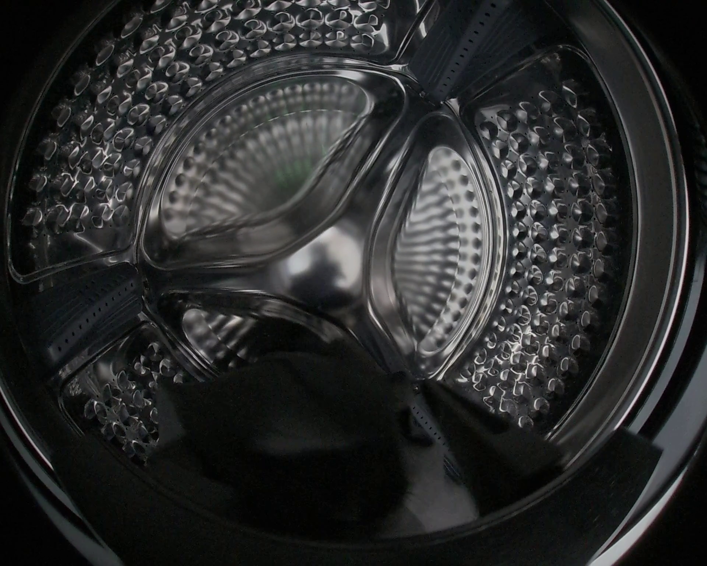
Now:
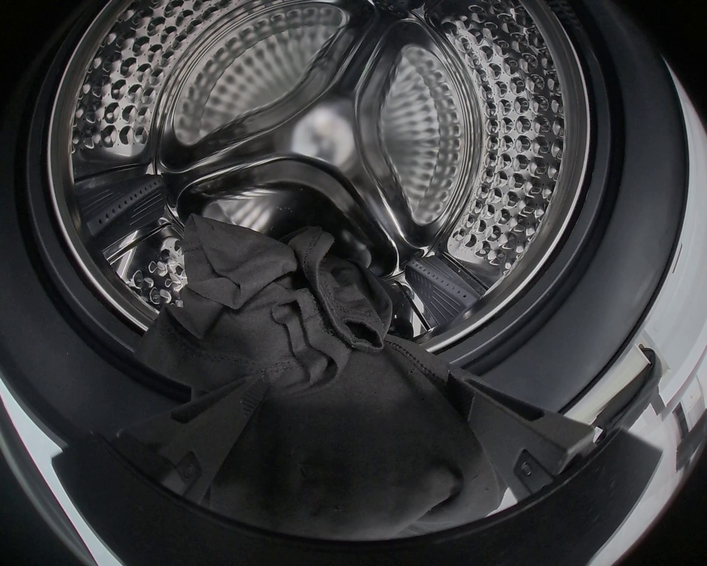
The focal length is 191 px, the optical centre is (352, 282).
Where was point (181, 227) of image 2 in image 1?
[161, 328]
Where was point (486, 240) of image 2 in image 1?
[499, 384]
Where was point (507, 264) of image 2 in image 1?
[520, 420]
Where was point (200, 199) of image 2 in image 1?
[185, 304]
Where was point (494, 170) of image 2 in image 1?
[514, 307]
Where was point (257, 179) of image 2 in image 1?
[248, 303]
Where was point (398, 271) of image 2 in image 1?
hidden
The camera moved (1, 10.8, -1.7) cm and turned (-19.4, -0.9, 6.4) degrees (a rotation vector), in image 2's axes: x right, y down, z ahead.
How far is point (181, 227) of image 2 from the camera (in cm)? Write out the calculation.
Match in image 1: (161, 328)
Lens distortion: too large to triangulate
Depth ~ 22.4 cm
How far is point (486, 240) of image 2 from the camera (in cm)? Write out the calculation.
Match in image 1: (499, 384)
Lens distortion: too large to triangulate
Depth ~ 25.2 cm
